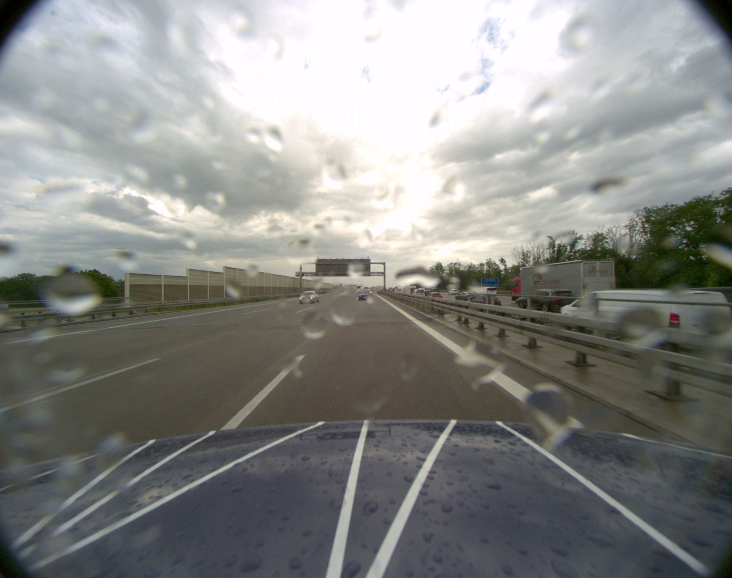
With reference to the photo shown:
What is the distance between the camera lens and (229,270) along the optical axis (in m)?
41.0

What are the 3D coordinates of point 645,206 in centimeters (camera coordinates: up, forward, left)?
(1906, 5767, -6238)

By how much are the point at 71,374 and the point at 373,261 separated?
247ft

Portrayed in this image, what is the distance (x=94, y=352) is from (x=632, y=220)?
278 ft

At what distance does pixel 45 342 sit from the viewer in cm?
975

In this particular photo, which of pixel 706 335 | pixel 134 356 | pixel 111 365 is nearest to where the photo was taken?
pixel 111 365

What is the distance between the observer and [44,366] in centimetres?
638

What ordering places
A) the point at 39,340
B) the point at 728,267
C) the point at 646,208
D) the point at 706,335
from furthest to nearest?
the point at 646,208, the point at 728,267, the point at 39,340, the point at 706,335

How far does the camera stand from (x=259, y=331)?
10.7 metres

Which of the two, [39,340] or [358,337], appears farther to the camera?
[39,340]

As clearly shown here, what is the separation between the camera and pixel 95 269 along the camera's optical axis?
2029 inches

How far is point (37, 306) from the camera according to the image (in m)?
14.7

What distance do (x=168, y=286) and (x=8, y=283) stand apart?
3098 cm

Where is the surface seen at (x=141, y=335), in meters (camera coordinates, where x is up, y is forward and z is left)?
(-1.81, 10.56, 9.27)

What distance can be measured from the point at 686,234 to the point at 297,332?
61.1 meters

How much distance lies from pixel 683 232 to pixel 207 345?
64.1 meters

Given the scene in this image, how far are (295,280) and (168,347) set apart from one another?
7327cm

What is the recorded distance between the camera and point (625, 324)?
30.4 ft

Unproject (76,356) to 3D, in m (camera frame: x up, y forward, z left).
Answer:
(-1.85, 7.32, 8.27)

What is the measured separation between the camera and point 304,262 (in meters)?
79.3

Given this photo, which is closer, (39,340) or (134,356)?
(134,356)

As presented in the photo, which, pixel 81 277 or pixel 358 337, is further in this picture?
pixel 81 277

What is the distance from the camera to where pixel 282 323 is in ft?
44.3
